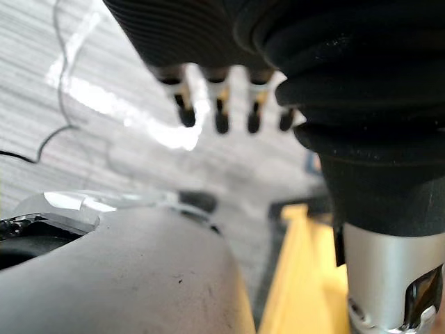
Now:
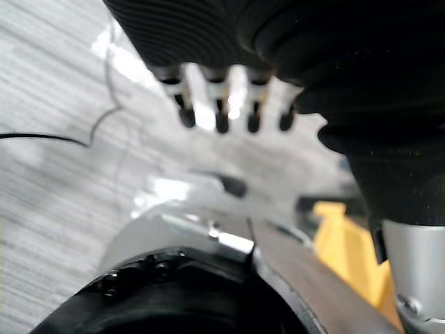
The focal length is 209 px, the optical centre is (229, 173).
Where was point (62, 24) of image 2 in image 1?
[12, 58]
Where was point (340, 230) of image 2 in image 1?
[303, 231]
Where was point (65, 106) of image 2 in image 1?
[17, 138]
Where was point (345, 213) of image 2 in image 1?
[309, 214]
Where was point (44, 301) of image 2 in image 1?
out of view
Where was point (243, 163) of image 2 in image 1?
[209, 177]
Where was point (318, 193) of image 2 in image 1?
[286, 198]
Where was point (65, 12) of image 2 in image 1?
[15, 46]
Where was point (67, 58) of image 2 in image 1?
[18, 89]
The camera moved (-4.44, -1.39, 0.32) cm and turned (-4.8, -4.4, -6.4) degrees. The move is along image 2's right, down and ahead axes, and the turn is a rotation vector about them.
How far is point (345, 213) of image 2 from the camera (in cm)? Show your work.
Same point in image 1: (309, 214)
Lens distortion: small
Without the rotation = (309, 214) rotated by (4.8, 4.4, 6.4) degrees = (322, 207)
Disparity in x = 322 − 345 = -23 px
Pixels from centre = 322 − 229 = 93 px
Depth = (focal length × move right − pixels from centre × move ahead) / disparity = (209 × (-4.44) − 93 × 0.32) / (-23) = (-927.96 − 29.76) / (-23) = -957.72 / (-23) = 41.6 cm
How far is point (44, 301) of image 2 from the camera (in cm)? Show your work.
Same point in image 1: out of view, so can't triangulate
Depth ≈ 45.4 cm
